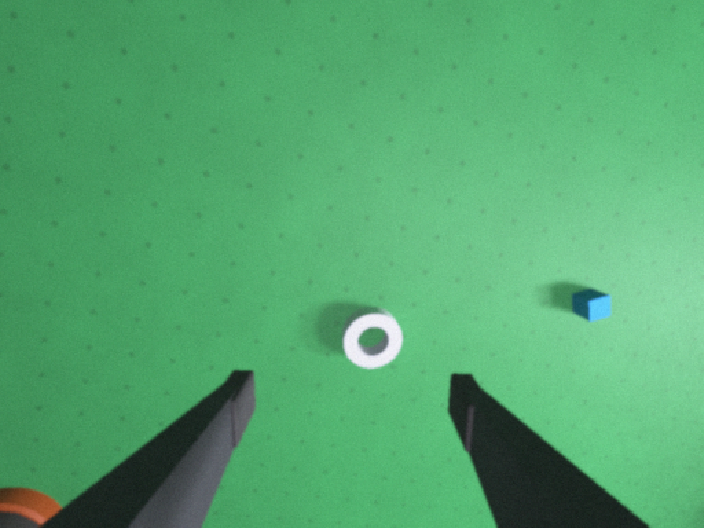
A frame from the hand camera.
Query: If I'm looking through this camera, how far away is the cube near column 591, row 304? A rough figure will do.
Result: approx. 343 mm
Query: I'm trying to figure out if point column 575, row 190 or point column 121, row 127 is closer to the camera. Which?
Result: point column 121, row 127
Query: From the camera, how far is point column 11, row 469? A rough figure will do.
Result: approx. 327 mm
